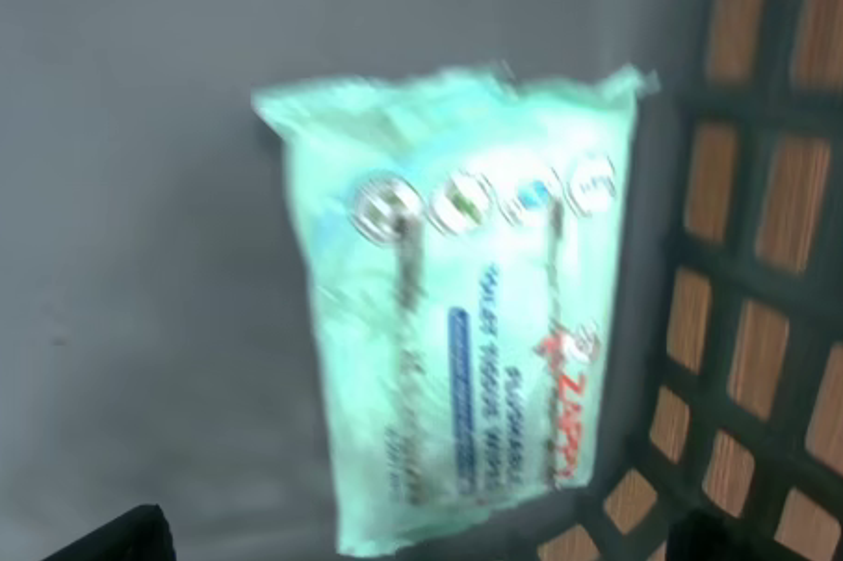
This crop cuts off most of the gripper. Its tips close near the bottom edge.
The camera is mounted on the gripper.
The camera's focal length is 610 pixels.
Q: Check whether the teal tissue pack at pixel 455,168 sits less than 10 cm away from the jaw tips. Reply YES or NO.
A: YES.
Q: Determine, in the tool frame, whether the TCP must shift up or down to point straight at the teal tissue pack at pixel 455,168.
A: Up.
